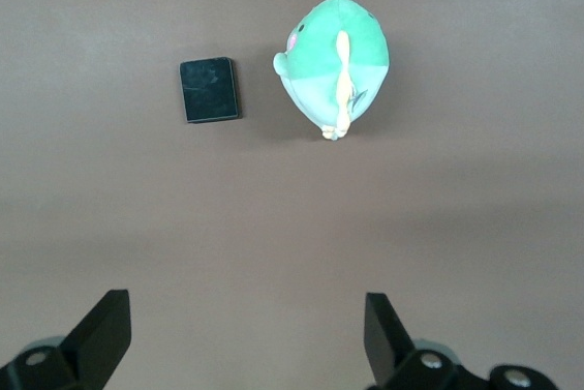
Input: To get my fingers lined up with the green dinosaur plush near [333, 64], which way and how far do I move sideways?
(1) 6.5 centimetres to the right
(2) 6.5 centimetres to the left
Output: (1) 6.5 centimetres to the right
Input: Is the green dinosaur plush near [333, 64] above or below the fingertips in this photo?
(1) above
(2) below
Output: (1) above
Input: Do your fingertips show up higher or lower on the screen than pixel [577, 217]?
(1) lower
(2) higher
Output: (1) lower
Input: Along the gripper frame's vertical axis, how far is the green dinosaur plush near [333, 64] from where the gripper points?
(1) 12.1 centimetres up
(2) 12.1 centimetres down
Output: (1) 12.1 centimetres up
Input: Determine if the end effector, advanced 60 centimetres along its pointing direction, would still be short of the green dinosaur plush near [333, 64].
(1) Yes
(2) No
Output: (2) No
